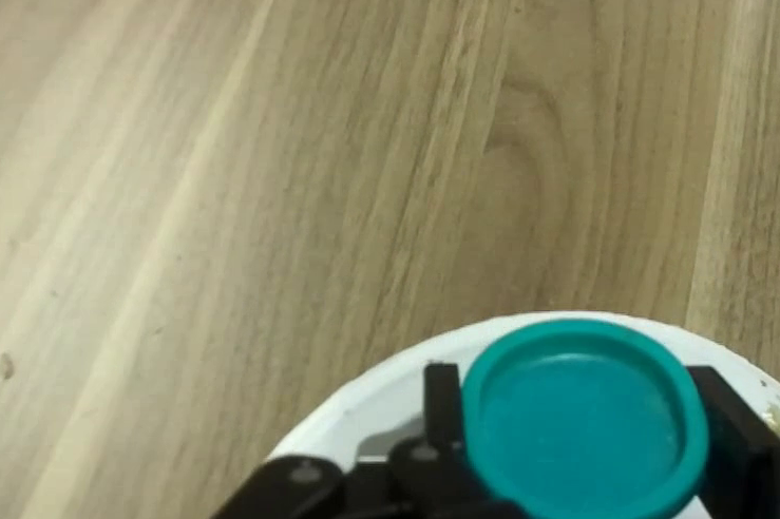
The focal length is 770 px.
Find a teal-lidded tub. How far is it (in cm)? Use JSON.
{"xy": [585, 439], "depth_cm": 14.7}
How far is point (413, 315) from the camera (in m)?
0.222
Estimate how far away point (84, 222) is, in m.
0.206
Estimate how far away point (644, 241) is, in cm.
24.8
